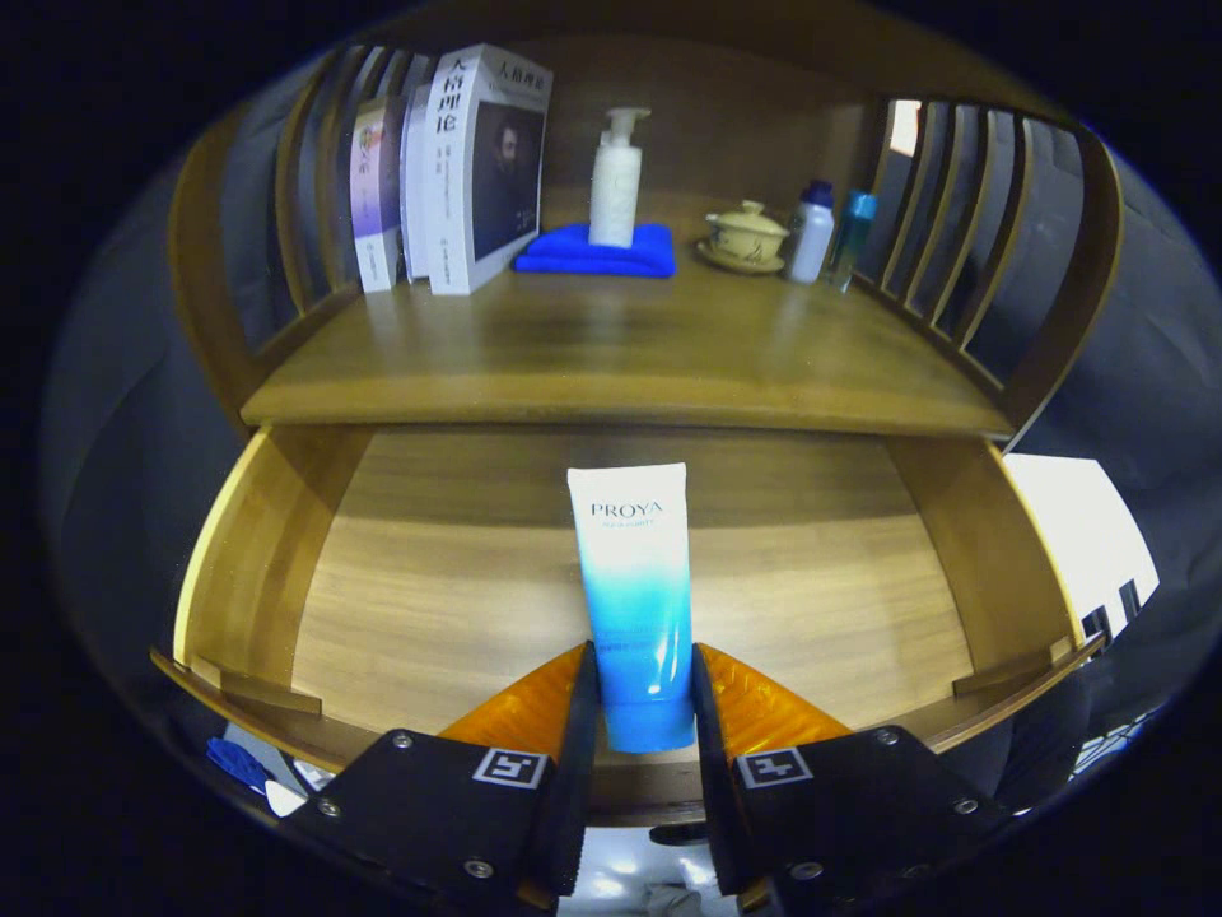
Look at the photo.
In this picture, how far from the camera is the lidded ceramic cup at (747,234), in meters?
Approximately 0.31 meters.
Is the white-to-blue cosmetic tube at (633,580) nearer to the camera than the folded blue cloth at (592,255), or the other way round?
The white-to-blue cosmetic tube.
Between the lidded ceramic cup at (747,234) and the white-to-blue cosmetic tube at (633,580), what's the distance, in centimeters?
Approximately 36 centimeters.
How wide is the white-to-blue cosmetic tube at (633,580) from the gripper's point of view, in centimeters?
Approximately 3 centimeters.
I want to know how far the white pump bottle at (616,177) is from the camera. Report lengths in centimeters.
Approximately 27 centimeters.
